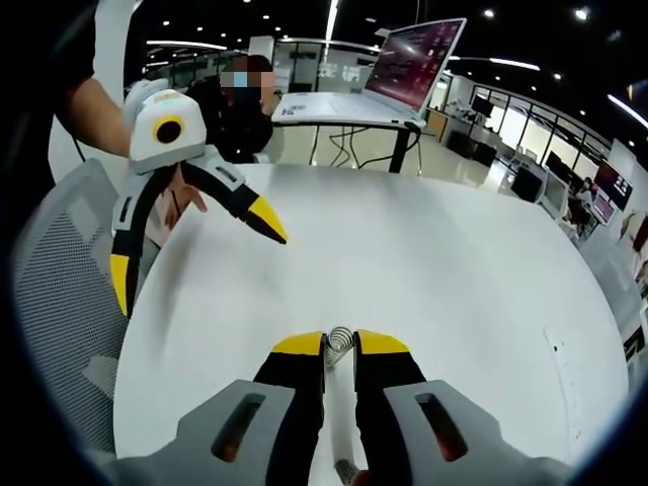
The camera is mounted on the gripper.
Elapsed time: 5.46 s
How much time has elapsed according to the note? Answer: The elapsed time is 5.46 s.
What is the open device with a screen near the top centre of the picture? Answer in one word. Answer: Laptop
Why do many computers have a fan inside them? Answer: The fan moves air through the computer to keep its parts from overheating.
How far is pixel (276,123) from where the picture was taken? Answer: Around 28.0 centimetres.
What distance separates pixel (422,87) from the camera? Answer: It's 28.0 centimetres away.
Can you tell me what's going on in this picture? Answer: A gripper with yellow-tipped fingers holds a small metal coil over a white table in an office, while a person holds another similar gripper on the left.
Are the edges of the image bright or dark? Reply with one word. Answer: Dark
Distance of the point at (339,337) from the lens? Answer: Around 12.0 centimetres.
